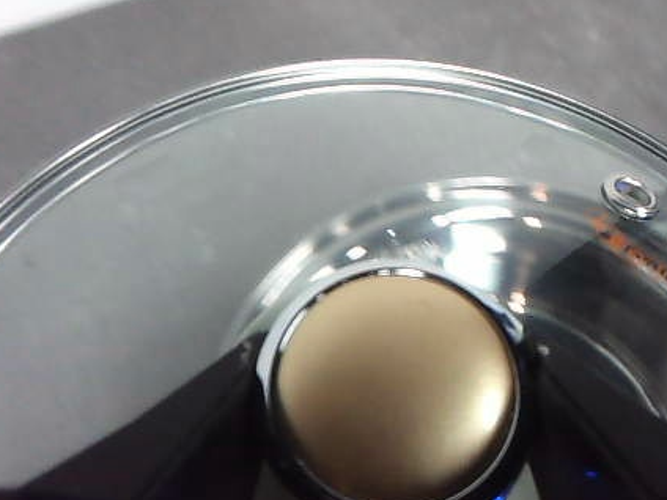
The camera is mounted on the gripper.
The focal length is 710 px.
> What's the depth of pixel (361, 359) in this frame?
10.9 centimetres.
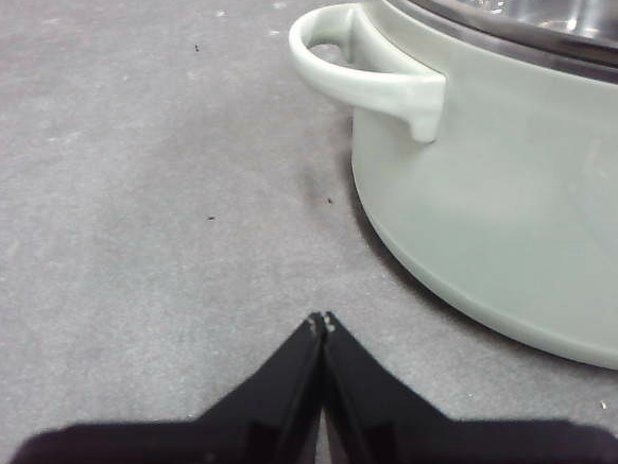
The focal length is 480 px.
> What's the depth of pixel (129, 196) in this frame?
31.3 centimetres.
